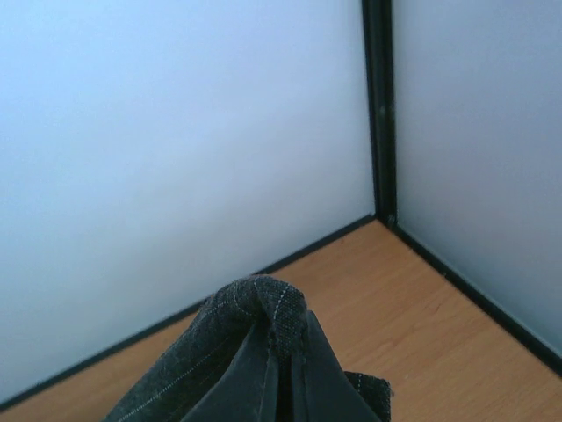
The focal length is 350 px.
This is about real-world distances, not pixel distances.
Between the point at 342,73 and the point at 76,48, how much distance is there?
1.036ft

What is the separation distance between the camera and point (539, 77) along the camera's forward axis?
30.2 centimetres

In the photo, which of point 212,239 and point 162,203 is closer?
point 162,203

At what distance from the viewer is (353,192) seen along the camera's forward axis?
592 millimetres

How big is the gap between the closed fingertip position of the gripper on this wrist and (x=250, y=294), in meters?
0.014

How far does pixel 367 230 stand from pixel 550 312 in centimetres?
26.4

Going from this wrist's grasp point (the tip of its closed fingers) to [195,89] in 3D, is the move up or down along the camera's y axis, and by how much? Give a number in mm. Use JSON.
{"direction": "up", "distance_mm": 172}

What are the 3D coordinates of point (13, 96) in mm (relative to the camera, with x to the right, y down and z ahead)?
(-259, -110, 330)

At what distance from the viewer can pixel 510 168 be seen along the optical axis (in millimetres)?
367

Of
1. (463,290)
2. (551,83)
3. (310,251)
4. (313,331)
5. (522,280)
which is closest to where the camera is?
(313,331)

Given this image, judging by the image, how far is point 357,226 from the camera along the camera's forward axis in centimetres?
61.8

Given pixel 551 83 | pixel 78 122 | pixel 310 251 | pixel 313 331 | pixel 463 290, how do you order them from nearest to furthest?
pixel 313 331
pixel 551 83
pixel 78 122
pixel 463 290
pixel 310 251

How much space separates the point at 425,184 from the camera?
20.18 inches

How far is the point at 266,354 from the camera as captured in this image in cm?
6.8

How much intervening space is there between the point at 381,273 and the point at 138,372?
1.235ft

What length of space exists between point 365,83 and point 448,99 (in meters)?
0.125

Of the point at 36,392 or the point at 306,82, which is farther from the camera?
the point at 36,392

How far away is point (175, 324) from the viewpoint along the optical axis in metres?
0.528

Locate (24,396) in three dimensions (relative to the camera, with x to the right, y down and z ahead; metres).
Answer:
(-0.377, 0.275, 0.500)

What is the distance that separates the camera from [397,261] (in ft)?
1.709

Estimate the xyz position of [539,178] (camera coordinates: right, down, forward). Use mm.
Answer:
(259, -31, 340)

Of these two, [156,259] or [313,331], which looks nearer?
[313,331]

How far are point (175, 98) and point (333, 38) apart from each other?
8.38 inches

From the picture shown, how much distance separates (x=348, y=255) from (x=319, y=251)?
0.161 feet

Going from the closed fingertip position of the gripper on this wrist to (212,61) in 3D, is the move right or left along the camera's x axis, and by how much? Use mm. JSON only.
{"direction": "left", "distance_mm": 80}

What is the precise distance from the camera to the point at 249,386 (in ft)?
0.188

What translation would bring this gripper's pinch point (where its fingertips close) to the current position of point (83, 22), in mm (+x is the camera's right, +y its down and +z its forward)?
(-188, -210, 227)
